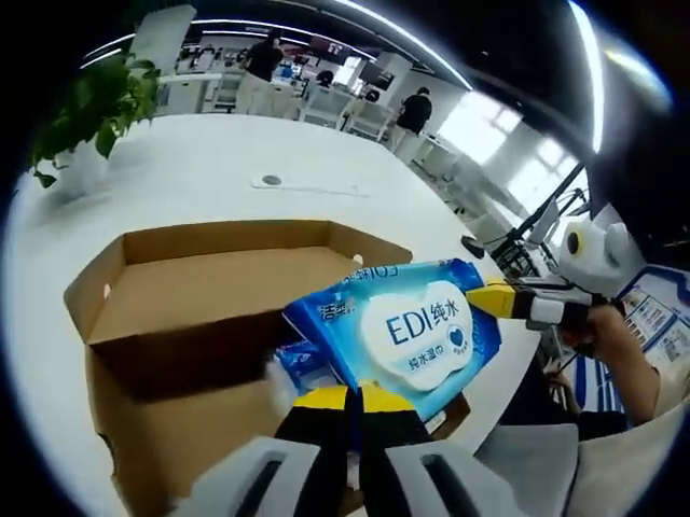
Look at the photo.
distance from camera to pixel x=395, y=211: 0.6 m
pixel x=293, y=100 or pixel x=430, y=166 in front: pixel x=293, y=100
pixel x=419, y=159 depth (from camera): 4.0 m
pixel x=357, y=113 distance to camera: 2.4 m
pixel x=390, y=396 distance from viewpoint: 0.1 m
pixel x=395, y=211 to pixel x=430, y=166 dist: 4.3 m
